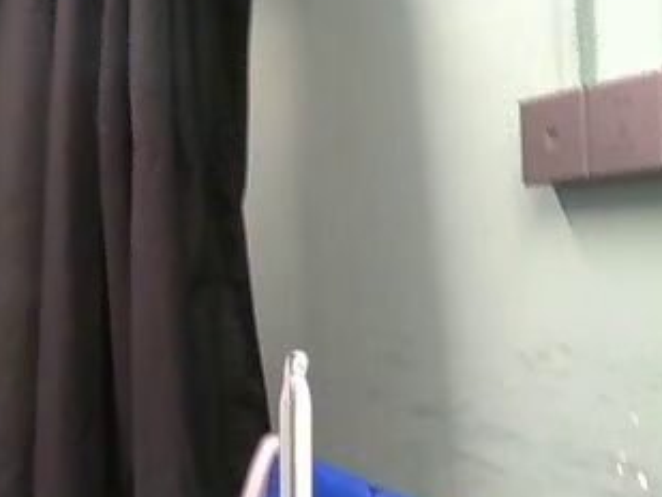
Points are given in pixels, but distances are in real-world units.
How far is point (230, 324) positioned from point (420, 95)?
39.5 centimetres

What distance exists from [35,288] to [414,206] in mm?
540

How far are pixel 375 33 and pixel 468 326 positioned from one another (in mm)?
436

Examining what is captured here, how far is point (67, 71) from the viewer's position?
112.8 centimetres

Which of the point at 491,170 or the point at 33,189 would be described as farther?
the point at 33,189

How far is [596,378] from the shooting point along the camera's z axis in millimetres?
866

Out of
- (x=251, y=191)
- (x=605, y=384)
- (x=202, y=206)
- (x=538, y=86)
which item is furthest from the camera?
(x=251, y=191)

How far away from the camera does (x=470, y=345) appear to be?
3.388 feet

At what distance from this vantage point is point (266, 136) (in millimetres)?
1491

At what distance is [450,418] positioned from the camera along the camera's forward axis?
1.07 metres

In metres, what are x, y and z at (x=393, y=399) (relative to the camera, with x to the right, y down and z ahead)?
(0.084, 0.210, 1.175)

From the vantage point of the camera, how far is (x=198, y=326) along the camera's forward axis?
1084 millimetres

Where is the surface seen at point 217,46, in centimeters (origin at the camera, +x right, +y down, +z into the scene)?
(-15.8, -27.9, 116.7)

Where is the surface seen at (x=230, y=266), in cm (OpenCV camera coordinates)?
(-13.9, 2.5, 115.1)

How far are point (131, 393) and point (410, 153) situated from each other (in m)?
0.47

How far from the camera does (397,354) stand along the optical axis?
1.17 m

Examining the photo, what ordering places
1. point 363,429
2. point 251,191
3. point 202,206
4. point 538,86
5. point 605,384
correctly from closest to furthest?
point 605,384 < point 538,86 < point 202,206 < point 363,429 < point 251,191

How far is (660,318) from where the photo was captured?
80.1 centimetres

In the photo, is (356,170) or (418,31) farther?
(356,170)

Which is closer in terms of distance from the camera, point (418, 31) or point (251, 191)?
point (418, 31)

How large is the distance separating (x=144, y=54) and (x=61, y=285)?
32.7 centimetres

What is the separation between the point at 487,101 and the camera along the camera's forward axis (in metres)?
1.00

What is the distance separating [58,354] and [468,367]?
0.53 meters
